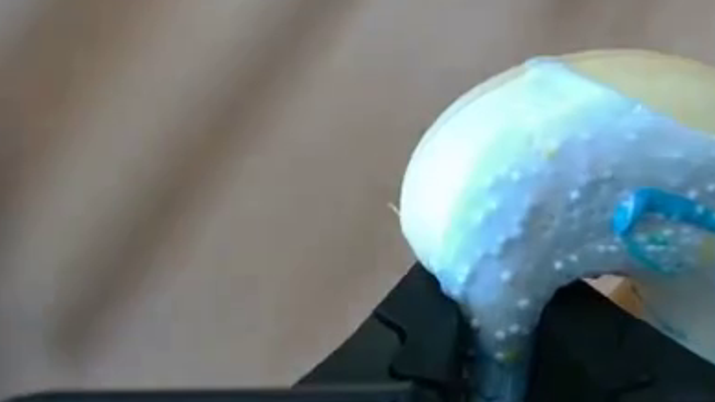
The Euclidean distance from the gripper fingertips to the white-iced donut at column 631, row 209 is 0.04m.
